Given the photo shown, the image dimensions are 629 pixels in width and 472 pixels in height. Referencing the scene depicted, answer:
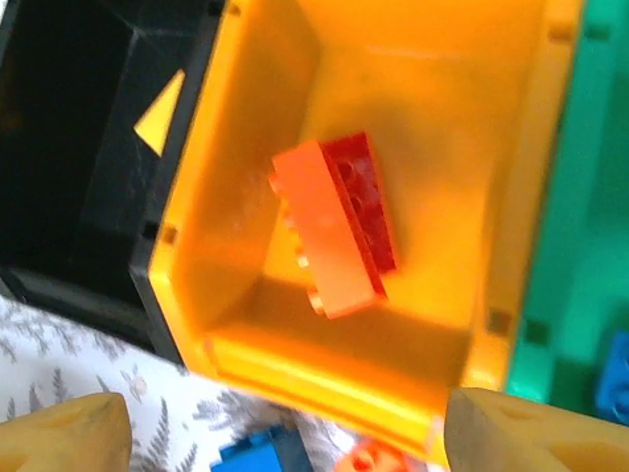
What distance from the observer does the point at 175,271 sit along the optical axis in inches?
7.21

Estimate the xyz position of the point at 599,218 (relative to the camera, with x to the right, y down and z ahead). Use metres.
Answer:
(0.114, -0.007, 0.213)

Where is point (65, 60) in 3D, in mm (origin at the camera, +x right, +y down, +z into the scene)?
(-129, -91, 255)

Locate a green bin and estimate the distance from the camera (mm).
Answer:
[608, 232], 212 mm

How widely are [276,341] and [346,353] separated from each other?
32 millimetres

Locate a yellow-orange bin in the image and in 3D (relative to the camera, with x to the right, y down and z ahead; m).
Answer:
[292, 351], at (-0.009, 0.047, 0.213)

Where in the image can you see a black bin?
(66, 127)

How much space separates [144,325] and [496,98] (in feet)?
0.608

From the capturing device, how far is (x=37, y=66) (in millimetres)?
242

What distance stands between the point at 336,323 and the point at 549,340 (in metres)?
0.108

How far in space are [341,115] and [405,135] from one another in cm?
3.3

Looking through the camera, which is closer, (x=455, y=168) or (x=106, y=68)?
(x=455, y=168)

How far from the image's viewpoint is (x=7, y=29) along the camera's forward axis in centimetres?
22.6

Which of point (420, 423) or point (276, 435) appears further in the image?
point (276, 435)

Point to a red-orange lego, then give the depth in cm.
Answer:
[337,225], 18.8 cm

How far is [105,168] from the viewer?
0.291 m

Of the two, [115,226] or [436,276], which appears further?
[115,226]

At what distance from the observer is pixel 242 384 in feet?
0.705

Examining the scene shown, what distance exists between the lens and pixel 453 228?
229mm

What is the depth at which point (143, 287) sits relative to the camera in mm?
192

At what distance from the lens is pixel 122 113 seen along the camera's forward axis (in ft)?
0.959
